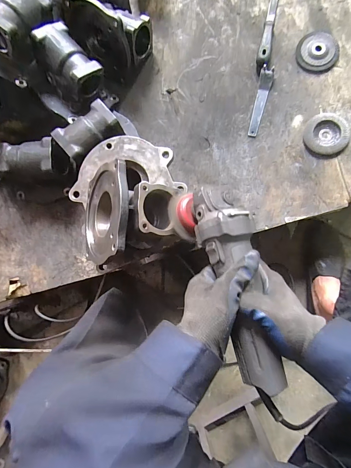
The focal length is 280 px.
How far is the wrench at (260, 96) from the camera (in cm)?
64.5
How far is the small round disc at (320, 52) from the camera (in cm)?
64.7
